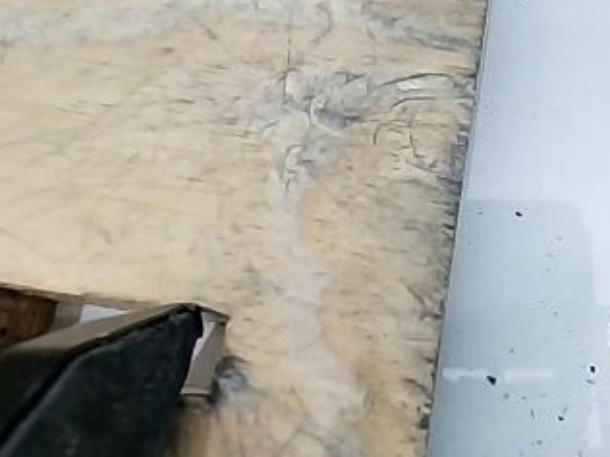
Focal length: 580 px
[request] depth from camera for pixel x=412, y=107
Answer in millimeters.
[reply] Close to 110 mm.
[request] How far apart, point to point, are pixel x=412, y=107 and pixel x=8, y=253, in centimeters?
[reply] Straight line: 7.2 cm.
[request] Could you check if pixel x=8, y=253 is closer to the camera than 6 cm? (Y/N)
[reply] N
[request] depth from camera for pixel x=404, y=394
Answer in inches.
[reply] 3.3 in, roughly.
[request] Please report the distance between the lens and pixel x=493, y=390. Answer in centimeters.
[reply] Somewhere near 10.8 cm.
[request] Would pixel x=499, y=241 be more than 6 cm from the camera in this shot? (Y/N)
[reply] Y
